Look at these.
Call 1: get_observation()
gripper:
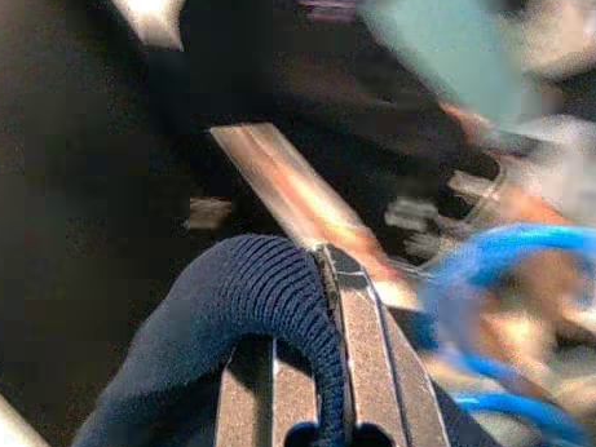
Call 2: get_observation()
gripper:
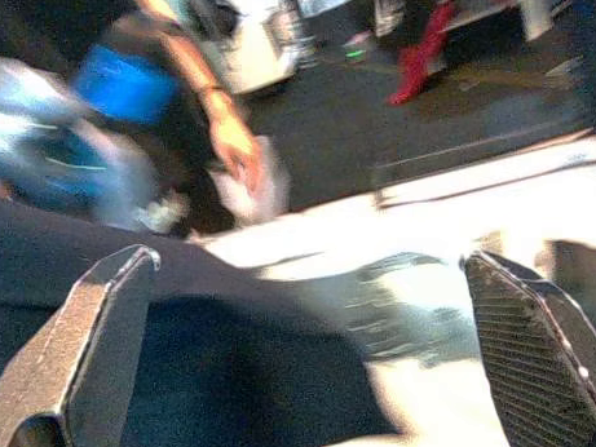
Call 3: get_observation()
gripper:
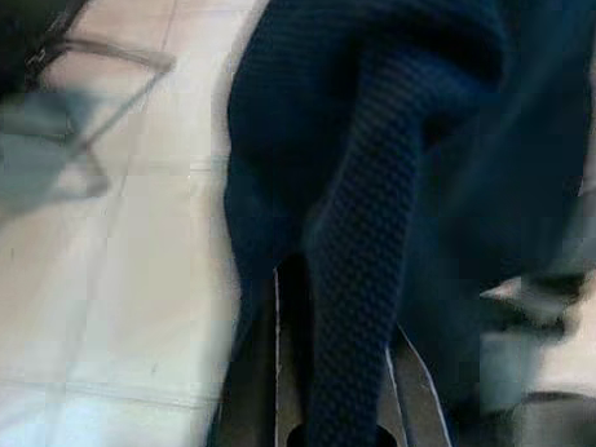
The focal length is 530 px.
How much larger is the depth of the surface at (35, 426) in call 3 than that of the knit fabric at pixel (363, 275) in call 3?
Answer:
about 36.8in
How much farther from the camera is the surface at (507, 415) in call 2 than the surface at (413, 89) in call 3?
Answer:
1.3in
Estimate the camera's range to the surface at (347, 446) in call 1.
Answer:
about 2.7in
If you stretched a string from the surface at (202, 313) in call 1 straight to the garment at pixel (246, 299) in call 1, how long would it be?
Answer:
about 0.4in
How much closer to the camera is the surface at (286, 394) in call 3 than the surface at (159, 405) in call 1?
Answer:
1.4in
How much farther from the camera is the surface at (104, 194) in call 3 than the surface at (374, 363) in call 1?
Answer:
44.3in
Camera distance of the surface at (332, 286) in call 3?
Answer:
about 2.7in
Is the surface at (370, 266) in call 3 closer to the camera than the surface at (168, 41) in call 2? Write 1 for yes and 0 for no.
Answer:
1
